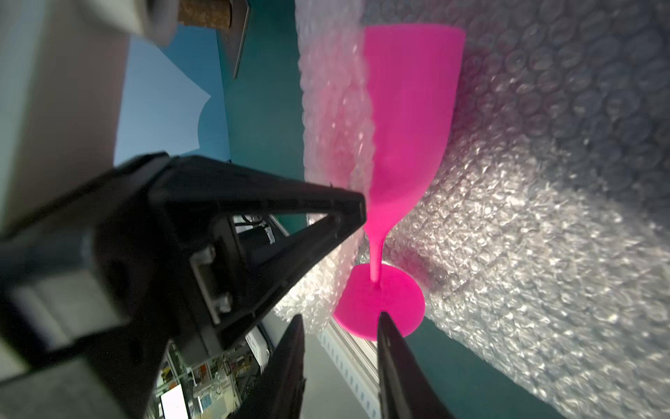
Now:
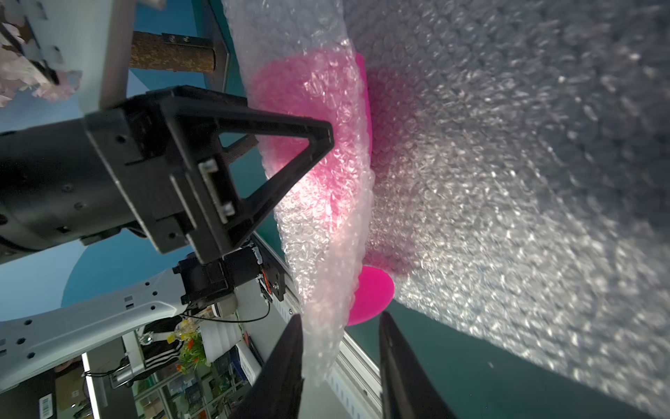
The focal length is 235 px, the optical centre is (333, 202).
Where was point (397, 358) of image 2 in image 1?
on the gripper
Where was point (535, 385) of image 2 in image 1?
out of view
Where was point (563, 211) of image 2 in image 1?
out of view
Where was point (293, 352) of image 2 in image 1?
on the gripper
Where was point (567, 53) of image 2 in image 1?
out of view
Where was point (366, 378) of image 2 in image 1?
hidden
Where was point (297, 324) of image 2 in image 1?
on the gripper
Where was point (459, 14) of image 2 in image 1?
out of view
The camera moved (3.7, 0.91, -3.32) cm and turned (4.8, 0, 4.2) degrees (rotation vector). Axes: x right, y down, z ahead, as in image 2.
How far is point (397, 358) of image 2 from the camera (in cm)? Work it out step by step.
Same point in image 1: it moves with the camera, so can't triangulate
Depth by eye: about 7.3 cm
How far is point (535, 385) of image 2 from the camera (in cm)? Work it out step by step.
Same point in image 1: out of view, so can't triangulate
Depth by eye: about 13.7 cm
